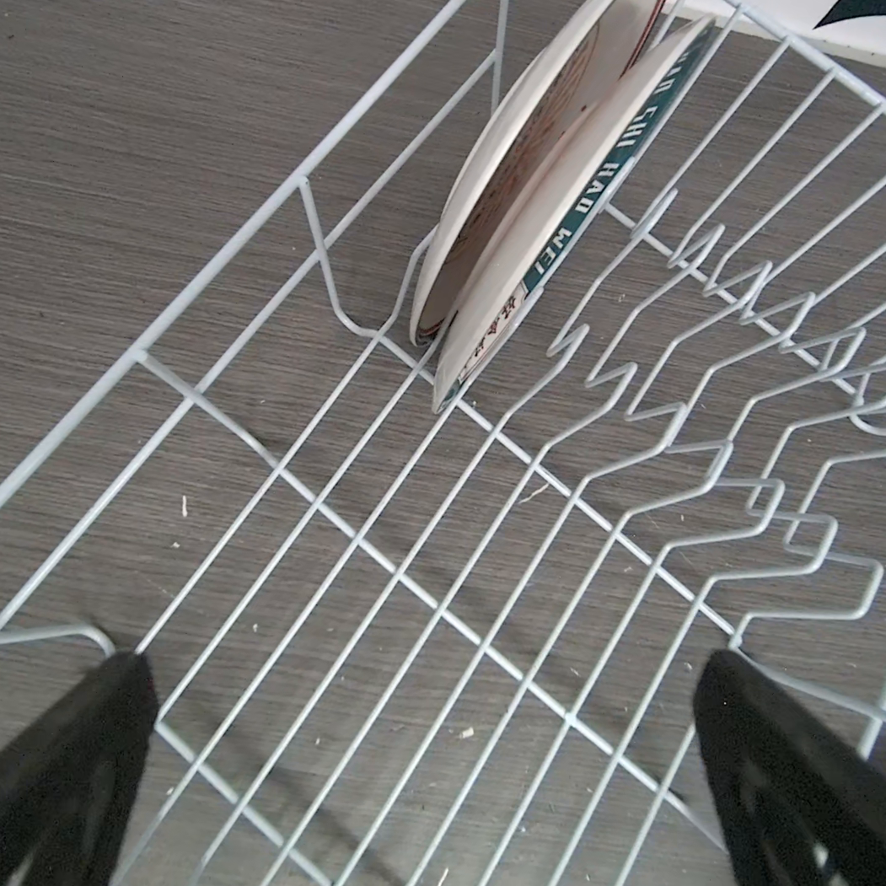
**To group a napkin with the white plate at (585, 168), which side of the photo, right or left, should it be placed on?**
right

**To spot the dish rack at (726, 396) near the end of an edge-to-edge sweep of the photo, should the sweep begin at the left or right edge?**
left

